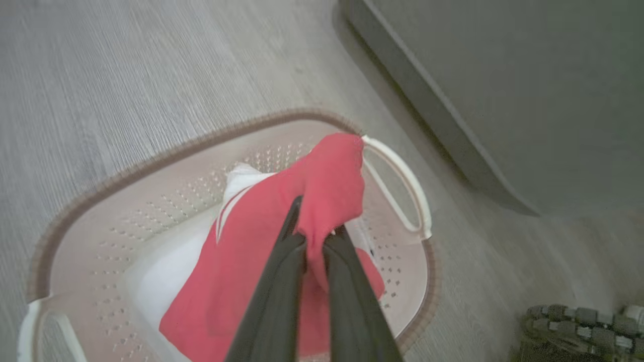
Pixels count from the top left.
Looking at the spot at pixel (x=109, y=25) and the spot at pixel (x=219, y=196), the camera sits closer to the spot at pixel (x=219, y=196).
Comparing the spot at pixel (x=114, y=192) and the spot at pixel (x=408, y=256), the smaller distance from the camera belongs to the spot at pixel (x=114, y=192).
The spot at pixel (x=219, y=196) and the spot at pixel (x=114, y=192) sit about 10 cm from each other.
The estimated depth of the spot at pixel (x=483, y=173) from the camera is 35 cm.
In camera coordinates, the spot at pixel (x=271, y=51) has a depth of 45 cm.
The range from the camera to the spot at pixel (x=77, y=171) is 32 cm.
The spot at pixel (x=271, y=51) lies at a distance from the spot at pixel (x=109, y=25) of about 27 cm.
